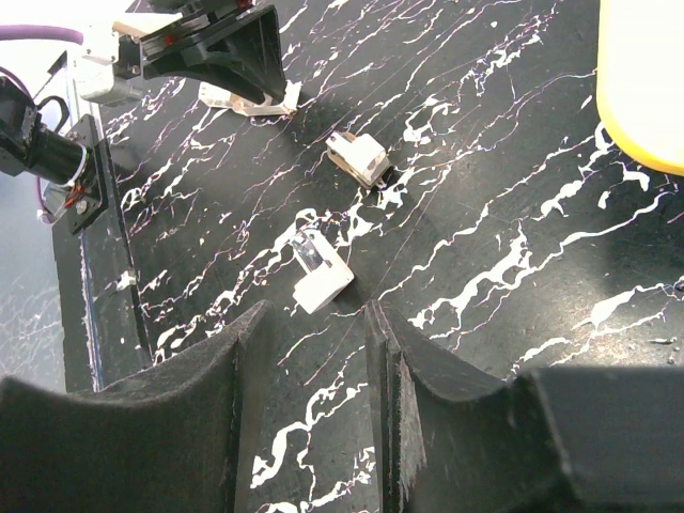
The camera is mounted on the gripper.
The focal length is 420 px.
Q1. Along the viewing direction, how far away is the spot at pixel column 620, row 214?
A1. Approx. 24 centimetres.

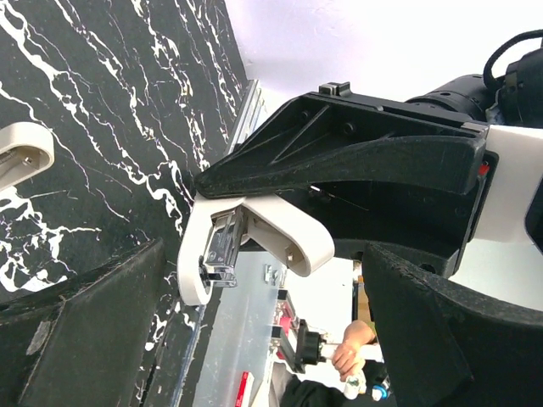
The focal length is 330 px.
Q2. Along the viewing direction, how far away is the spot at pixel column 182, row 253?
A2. Approx. 13 centimetres.

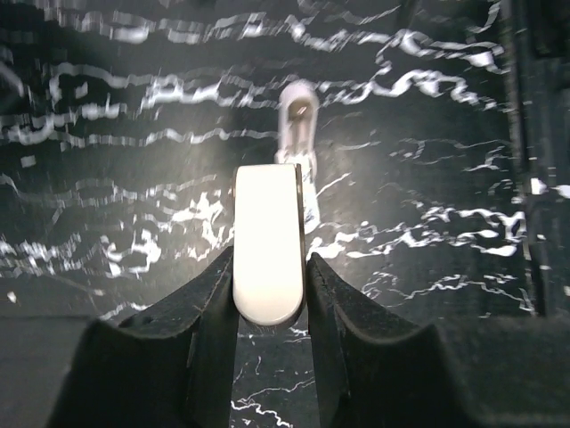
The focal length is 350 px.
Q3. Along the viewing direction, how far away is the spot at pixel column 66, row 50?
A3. Approx. 28 centimetres.

